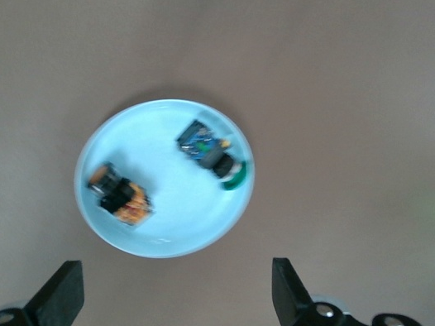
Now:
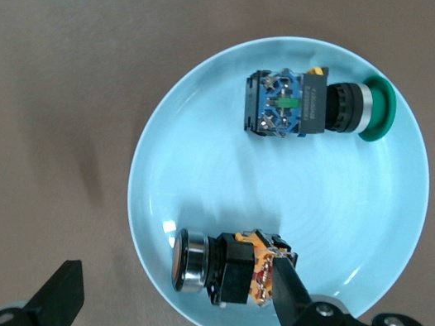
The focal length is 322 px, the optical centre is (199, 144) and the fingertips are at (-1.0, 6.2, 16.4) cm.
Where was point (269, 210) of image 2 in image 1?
[156, 183]
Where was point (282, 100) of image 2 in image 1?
[201, 144]
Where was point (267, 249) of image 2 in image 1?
[142, 199]
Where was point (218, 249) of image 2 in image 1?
[118, 183]
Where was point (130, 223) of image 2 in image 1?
[88, 143]
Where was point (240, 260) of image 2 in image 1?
[124, 194]
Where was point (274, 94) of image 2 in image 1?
[200, 139]
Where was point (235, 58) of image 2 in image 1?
[197, 107]
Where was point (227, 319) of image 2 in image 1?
[97, 218]
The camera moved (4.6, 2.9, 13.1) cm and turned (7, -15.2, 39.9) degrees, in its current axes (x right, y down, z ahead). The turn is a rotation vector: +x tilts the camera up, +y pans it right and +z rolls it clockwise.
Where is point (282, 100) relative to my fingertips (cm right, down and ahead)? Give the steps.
Same point in image 1: (201, 144)
Lens distortion: small
Without the rotation = (201, 144) rotated by (-7, 15.2, -39.9) degrees = (295, 150)
Disparity in y = 150 - 100 = 50 px
Pixels from centre = 150 - 144 = 6 px
Depth = (focal length * move down - pixels from centre * move ahead) / disparity = (322 * 2.9 - 6 * 13.1) / 50 = (933.8 - 78.6) / 50 = 855.2 / 50 = 17.1 cm
Right of the camera = (x - centre x) * depth / focal length = (282 - 199) * 17.1 / 322 = 4.4 cm
Down from the camera = (y - centre y) * depth / focal length = (100 - 144) * 17.1 / 322 = -2.3 cm
Offset = (right, down, depth) - fingertips = (4.4, -2.3, 17.1) - (-1.0, 6.2, 16.4) = (5.4, -8.5, 0.7) cm
Between the fingers? no
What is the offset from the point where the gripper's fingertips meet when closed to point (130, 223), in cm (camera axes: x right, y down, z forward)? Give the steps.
Same point in image 1: (88, 143)
Lens distortion: small
Without the rotation = (88, 143) rotated by (-7, 15.2, -39.9) degrees = (207, 220)
Disparity in x = 207 - 130 = 77 px
Pixels from centre = 207 - 199 = 8 px
Depth = (focal length * move right - pixels from centre * move ahead) / disparity = (322 * 4.6 - 8 * 13.1) / 77 = (1481.2 - 104.8) / 77 = 1376.4 / 77 = 17.9 cm
Right of the camera = (x - centre x) * depth / focal length = (130 - 199) * 17.9 / 322 = -3.8 cm
Down from the camera = (y - centre y) * depth / focal length = (223 - 144) * 17.9 / 322 = 4.4 cm
Offset = (right, down, depth) - fingertips = (-3.8, 4.4, 17.9) - (-1.0, 6.2, 16.4) = (-2.8, -1.8, 1.5) cm
Between the fingers? no
